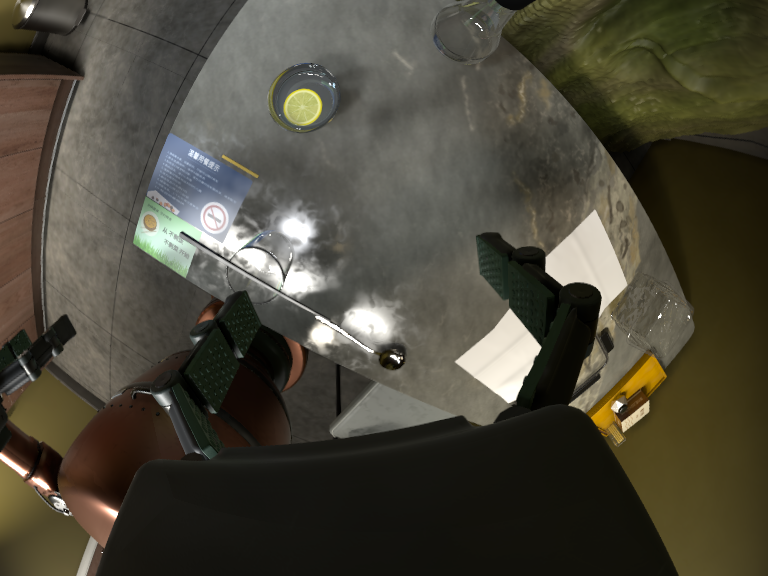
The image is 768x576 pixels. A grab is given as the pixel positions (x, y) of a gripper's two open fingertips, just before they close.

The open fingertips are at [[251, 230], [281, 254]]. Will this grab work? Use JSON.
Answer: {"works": false, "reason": "finger_hits_object"}

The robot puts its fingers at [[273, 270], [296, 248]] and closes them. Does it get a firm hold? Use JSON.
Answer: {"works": true}

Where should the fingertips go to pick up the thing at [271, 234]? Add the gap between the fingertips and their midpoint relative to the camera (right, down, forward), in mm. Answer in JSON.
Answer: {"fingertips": [[251, 230], [297, 268]], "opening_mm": 80, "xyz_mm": [-143, -50, 387]}

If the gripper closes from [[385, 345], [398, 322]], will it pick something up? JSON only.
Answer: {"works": false, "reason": "misses"}

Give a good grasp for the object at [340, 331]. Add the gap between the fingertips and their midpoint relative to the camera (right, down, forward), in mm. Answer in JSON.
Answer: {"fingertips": [[364, 357], [377, 335]], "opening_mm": 52, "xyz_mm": [-22, 102, 535]}

